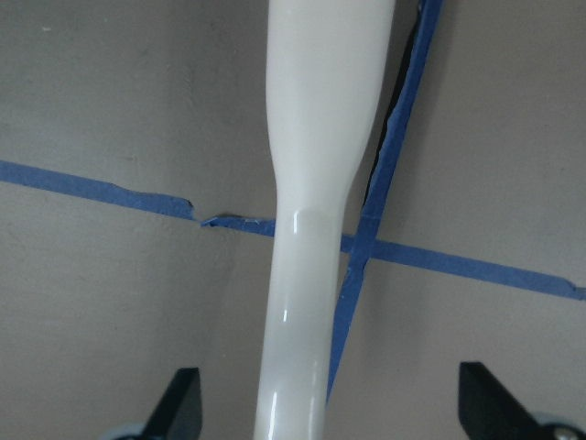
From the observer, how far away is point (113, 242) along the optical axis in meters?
0.209

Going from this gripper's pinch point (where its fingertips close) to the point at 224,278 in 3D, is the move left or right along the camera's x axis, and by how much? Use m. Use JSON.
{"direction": "left", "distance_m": 0.047}

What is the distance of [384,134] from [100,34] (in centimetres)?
12.9

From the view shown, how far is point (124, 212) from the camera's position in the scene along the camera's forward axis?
0.204m

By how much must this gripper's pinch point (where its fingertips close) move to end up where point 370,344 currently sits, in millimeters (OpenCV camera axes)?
(28, 7, 63)

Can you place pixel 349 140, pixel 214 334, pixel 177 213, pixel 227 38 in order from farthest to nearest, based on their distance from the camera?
pixel 214 334
pixel 177 213
pixel 227 38
pixel 349 140

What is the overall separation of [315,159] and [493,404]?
8.8 centimetres

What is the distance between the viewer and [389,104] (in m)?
0.184

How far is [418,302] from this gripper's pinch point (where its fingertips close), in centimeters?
7.6

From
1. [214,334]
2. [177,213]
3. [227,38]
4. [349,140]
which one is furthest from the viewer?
[214,334]

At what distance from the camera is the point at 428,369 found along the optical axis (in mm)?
227

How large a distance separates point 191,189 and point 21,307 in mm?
114

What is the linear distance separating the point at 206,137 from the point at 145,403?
15.5 cm

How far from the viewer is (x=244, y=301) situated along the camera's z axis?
0.217 m

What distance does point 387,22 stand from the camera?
0.128m

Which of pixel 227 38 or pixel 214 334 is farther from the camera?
pixel 214 334

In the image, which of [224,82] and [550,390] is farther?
[550,390]

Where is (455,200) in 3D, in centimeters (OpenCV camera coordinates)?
(7.5, -1.0, 19.8)

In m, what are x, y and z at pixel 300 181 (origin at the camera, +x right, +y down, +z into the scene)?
(0.002, -0.013, 0.139)

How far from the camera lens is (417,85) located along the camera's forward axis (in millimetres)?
182

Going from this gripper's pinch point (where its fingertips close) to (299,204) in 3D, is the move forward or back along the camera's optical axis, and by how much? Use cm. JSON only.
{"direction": "back", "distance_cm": 2.1}

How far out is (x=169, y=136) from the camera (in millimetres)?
193

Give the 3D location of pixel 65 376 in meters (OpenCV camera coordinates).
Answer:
(-0.127, 0.086, 0.235)

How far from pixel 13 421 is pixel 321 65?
26.4 centimetres

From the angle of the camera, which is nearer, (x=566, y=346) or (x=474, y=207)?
(x=474, y=207)

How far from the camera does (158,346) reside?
0.745ft

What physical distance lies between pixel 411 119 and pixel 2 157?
0.618ft
